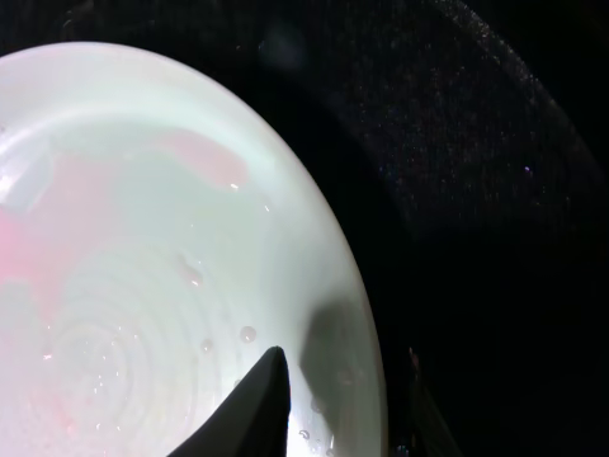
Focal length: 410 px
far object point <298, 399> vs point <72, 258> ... Point <72, 258>.
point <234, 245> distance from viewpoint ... 114 mm.
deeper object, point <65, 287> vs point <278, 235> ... Point <65, 287>.
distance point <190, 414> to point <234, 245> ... 48 mm.
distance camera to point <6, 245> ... 140 mm.
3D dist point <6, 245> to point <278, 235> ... 96 mm.
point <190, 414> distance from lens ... 115 mm.
